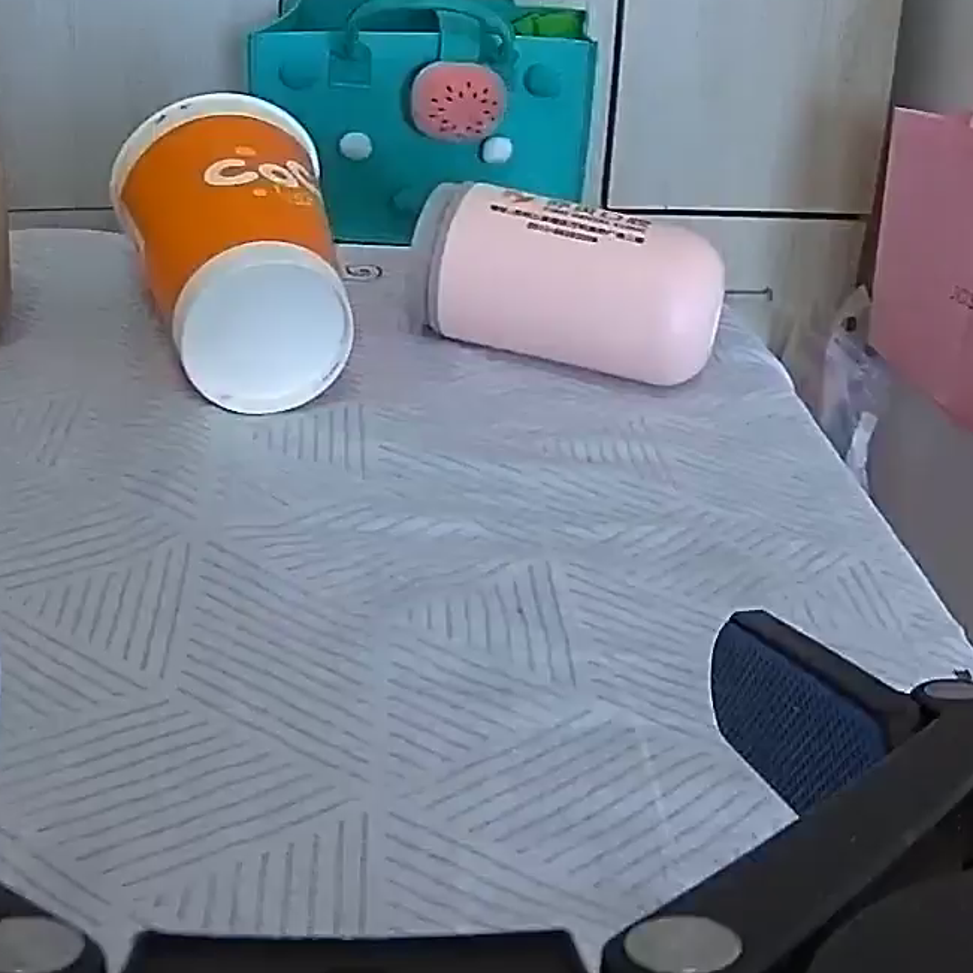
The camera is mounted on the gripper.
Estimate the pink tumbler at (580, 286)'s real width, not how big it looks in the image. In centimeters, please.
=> 5.7 centimeters
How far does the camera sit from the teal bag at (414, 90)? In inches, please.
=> 34.7 inches
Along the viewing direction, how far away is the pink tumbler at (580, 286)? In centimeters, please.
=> 39.2 centimeters
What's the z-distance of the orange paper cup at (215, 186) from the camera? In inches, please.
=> 15.4 inches
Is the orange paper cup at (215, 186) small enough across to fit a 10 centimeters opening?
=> yes
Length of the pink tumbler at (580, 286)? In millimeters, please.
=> 111 millimeters
